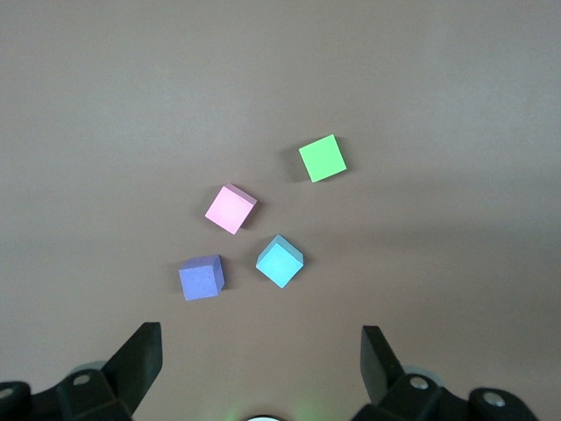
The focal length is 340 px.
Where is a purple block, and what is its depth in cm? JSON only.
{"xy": [202, 275], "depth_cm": 61.3}
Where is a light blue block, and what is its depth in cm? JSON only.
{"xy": [281, 260], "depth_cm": 59.2}
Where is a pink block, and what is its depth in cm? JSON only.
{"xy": [232, 205], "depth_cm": 57.5}
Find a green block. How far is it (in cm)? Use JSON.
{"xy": [322, 157], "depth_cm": 55.2}
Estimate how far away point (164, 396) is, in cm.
72.5
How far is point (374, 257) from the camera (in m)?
0.645
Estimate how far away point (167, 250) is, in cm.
65.8
